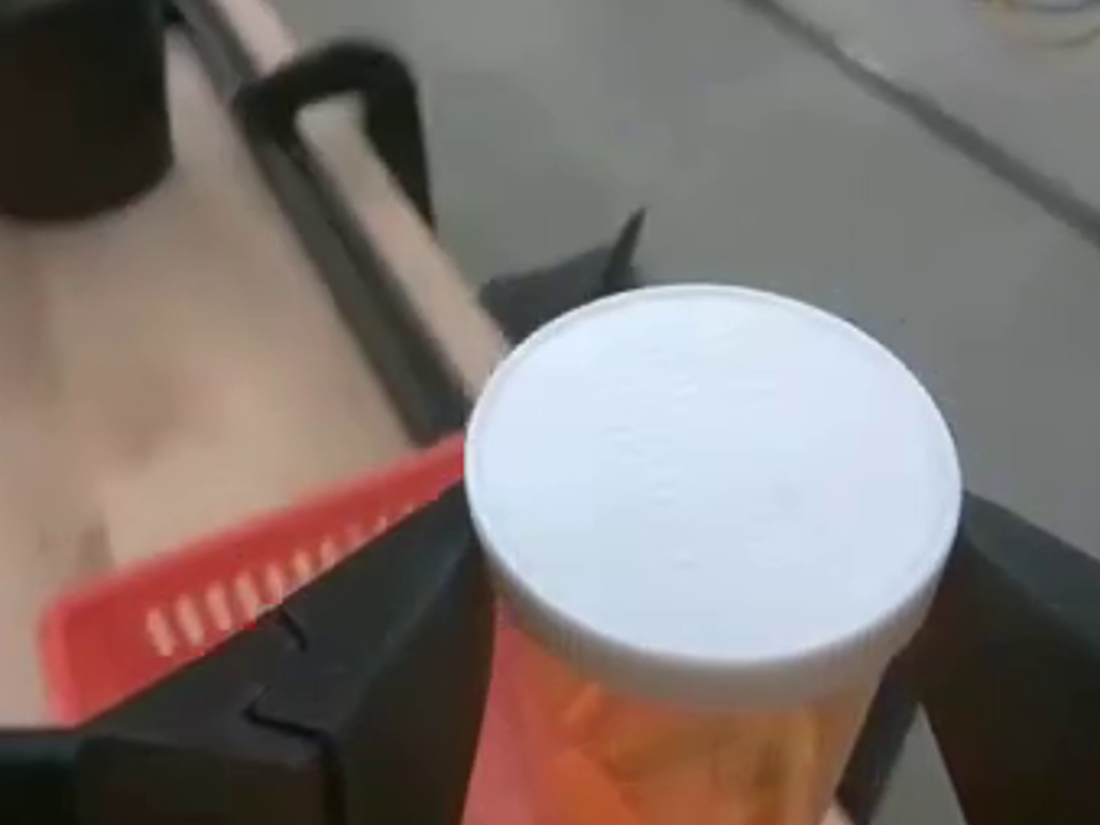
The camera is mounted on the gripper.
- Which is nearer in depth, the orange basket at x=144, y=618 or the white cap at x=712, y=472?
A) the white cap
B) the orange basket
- A
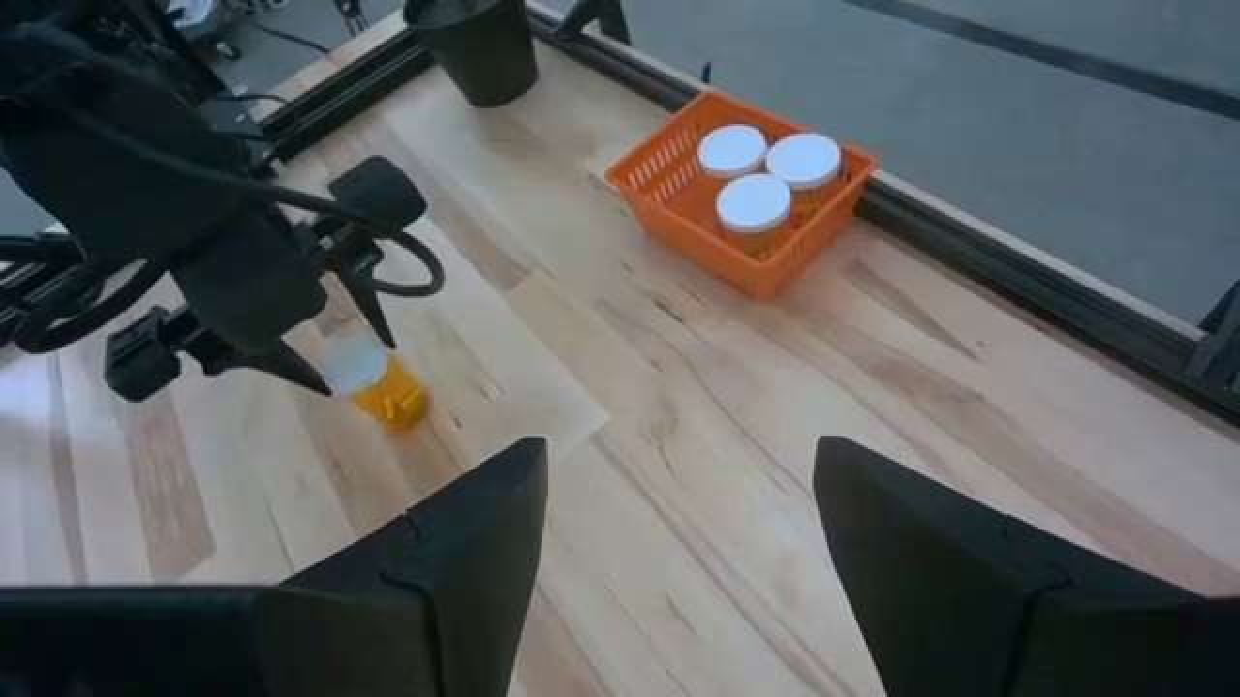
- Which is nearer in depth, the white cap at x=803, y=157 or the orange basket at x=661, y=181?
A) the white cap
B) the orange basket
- A
